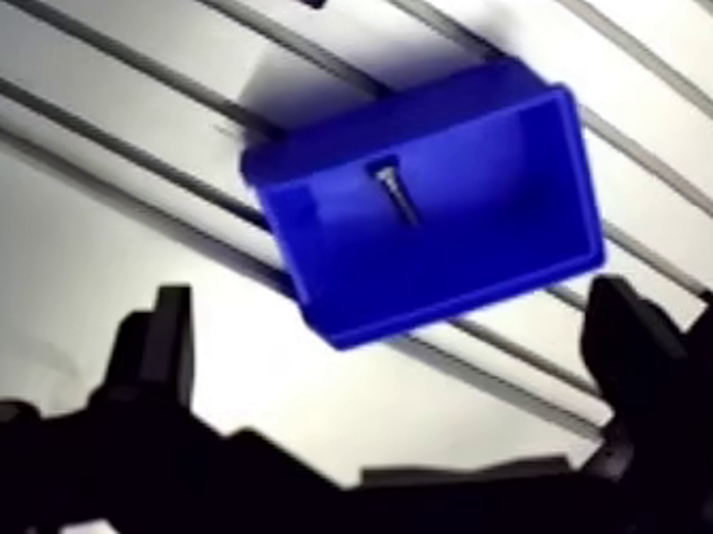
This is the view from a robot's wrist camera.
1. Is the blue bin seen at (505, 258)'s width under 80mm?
Nope.
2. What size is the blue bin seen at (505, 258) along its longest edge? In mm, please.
Probably 167mm.
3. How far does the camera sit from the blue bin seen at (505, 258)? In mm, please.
Roughly 426mm from the viewpoint.
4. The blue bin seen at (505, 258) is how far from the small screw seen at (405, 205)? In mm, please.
Best guess: 65mm.
